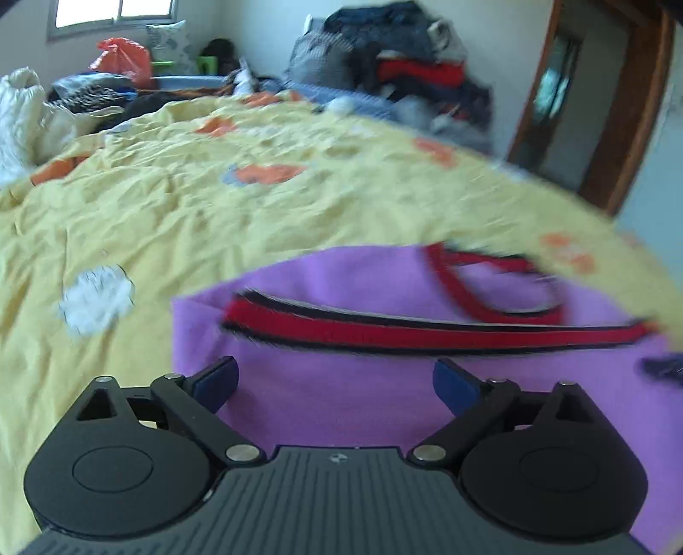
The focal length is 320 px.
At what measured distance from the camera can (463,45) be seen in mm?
1650

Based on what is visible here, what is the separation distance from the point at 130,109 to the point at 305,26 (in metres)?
2.25

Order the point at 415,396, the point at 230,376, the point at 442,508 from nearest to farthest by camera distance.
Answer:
1. the point at 442,508
2. the point at 230,376
3. the point at 415,396

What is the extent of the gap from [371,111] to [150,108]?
1.979 ft

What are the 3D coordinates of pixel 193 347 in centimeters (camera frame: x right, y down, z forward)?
(-8.2, 3.5, 16.6)

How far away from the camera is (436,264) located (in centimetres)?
25.9

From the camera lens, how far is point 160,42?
1.47m

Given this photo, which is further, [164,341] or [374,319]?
[374,319]

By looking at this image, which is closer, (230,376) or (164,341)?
(230,376)

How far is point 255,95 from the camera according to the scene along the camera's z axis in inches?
26.15

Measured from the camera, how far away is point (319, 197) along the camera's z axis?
0.33 meters

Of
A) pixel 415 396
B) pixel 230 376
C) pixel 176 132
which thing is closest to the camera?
pixel 230 376

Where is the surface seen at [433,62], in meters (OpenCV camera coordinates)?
(0.558, -1.300, 1.455)

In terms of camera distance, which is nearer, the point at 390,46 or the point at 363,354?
the point at 363,354

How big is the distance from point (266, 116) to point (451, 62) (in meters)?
1.61

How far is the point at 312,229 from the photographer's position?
0.28 metres

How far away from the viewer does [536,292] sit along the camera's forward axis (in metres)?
0.27

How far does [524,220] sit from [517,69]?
2193 mm

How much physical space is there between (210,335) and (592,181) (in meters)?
2.91

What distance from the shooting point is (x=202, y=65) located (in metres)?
1.89

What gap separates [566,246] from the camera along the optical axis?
39.2 cm

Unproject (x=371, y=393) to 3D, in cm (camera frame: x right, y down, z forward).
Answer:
(1.9, 5.9, 16.7)

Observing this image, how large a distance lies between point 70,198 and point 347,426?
359 millimetres
